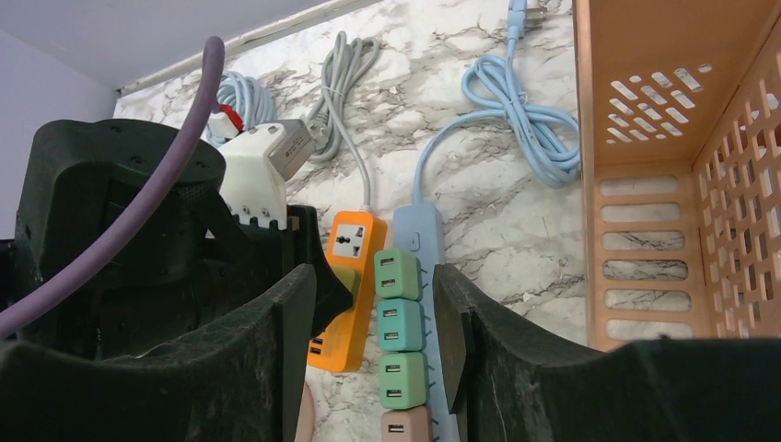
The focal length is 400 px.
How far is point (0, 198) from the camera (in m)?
0.63
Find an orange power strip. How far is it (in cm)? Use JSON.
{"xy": [356, 241], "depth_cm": 40.3}
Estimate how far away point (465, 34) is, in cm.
45.4
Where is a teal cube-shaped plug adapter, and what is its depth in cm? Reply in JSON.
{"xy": [397, 264], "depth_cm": 32.9}
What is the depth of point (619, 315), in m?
0.31
